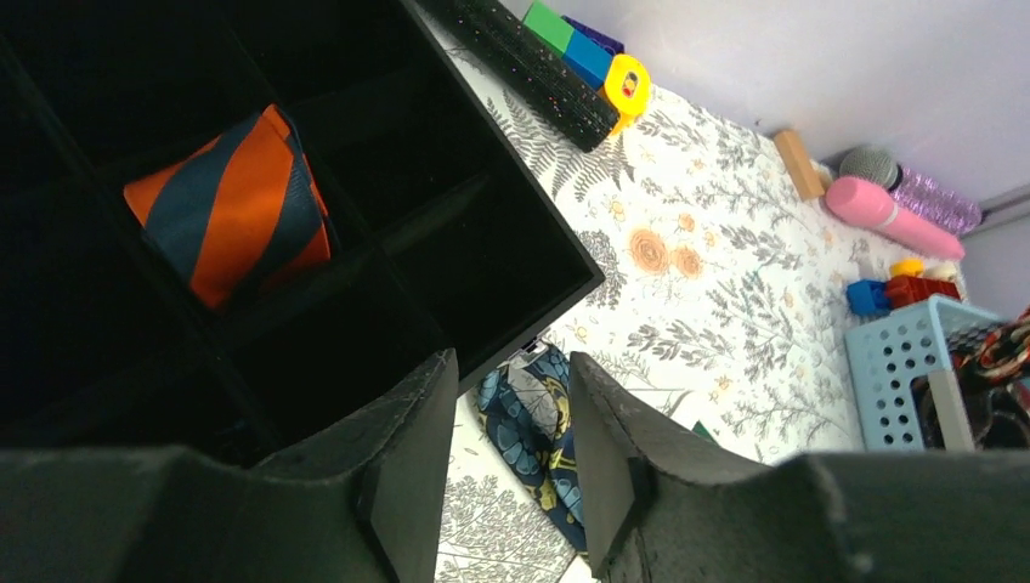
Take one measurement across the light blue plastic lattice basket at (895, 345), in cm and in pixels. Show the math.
Real size ≈ 12.8 cm
Opposite edges: (862, 427), (940, 296)
Size in the image = √((940 − 862)² + (427 − 296)²) = 152 px
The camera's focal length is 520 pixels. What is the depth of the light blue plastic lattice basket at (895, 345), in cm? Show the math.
Distance from the camera = focal length × real size ÷ size in the image = 520 × 12.8 ÷ 152 = 43.8 cm
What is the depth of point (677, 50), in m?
0.467
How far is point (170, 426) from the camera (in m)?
0.237
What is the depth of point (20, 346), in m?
0.222
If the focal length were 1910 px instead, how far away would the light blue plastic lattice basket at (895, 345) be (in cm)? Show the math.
Distance from the camera = focal length × real size ÷ size in the image = 1910 × 12.8 ÷ 152 = 160.8 cm
